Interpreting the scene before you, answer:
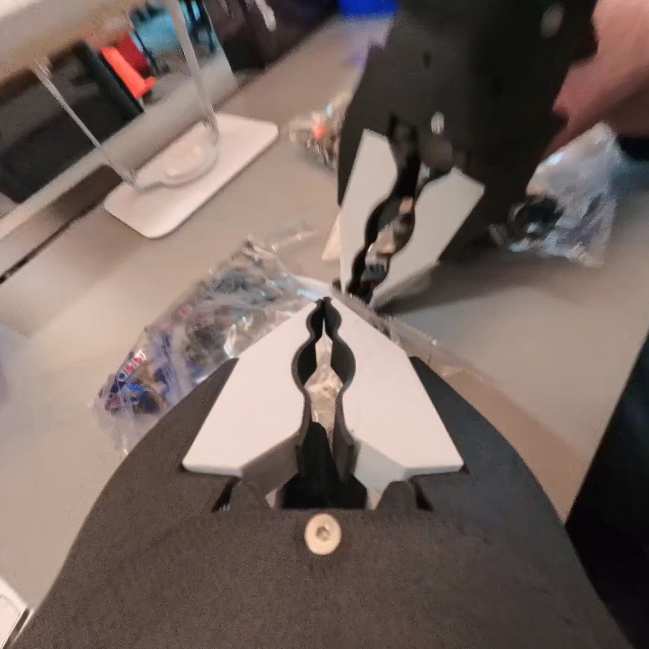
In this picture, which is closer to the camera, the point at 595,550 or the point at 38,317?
the point at 595,550

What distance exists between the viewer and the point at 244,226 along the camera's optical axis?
314 mm

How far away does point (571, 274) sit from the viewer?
0.654ft

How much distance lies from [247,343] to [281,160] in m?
0.259

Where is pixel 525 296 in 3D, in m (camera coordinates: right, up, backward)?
(0.138, 0.019, -0.199)

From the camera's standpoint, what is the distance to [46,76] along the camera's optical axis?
0.858 ft

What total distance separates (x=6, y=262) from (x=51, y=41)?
0.980 feet

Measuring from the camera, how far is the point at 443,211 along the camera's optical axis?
14.8 centimetres

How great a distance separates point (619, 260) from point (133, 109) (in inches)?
58.34

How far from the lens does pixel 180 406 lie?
0.077 metres

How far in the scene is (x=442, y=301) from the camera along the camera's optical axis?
21.3 centimetres

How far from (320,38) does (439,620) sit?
28.75 inches

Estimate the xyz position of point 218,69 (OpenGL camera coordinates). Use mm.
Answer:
(-204, 488, -573)

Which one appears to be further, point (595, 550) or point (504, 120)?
point (595, 550)

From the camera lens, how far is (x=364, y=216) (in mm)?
168

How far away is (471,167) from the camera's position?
5.26 inches

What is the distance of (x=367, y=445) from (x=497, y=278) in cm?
19.5

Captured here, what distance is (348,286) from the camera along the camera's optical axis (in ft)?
0.639

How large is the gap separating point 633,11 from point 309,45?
0.549 meters

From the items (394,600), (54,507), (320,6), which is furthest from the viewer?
(320,6)

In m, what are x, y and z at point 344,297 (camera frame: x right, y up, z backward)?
(0.015, 0.019, -0.208)

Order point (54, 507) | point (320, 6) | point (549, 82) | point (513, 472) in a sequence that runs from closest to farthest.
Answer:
point (513, 472) → point (549, 82) → point (54, 507) → point (320, 6)
